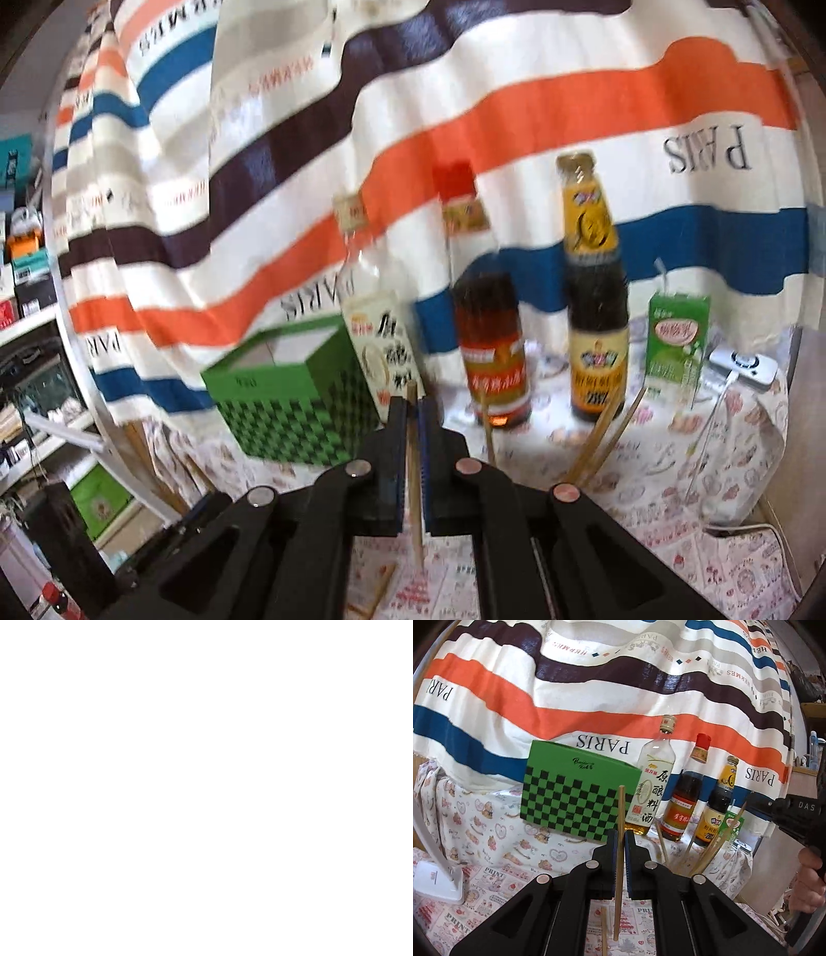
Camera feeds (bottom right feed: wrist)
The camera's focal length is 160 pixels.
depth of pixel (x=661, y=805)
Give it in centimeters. 36.2cm
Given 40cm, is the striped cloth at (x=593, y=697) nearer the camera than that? Yes
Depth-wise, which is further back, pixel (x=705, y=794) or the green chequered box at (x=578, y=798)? Pixel (x=705, y=794)
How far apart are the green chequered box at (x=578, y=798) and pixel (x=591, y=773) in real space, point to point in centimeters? 4.3cm
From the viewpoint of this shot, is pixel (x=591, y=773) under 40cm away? Yes
